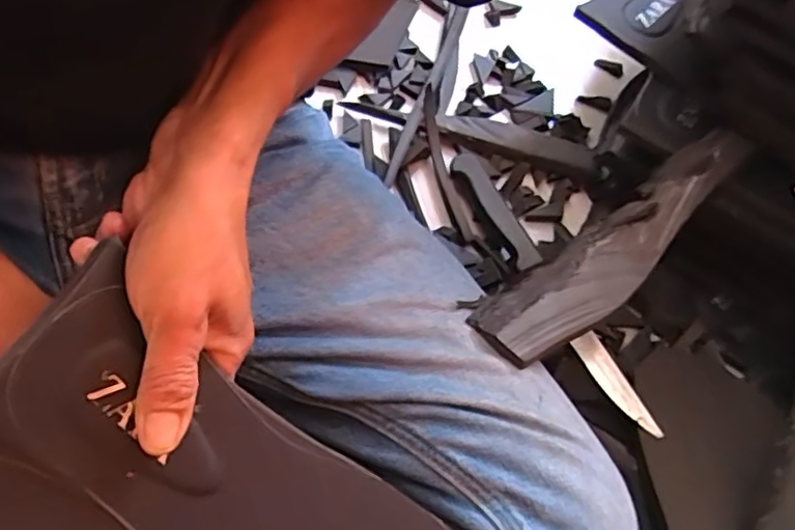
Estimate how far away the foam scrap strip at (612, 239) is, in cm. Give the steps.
Endpoints: (495, 347), (750, 151)
True size: about 20.9 cm
Apparent size = sqrt((750 - 495)^2 + (347 - 151)^2) = 322 px
Focal length: about 650 px
Depth = focal length * true size / apparent size = 650 * 20.9 / 322 = 42.2 cm
